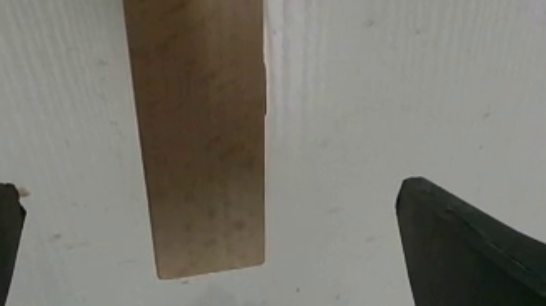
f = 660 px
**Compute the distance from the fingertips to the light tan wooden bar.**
3 centimetres away.

